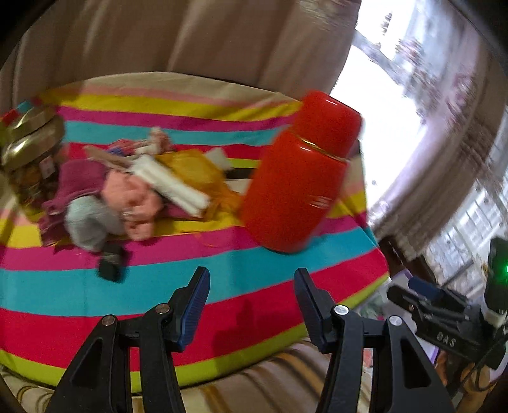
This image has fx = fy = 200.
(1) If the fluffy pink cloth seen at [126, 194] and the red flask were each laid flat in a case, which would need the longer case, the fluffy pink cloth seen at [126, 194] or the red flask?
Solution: The red flask.
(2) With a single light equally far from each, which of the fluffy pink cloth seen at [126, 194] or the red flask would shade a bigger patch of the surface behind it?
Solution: The red flask.
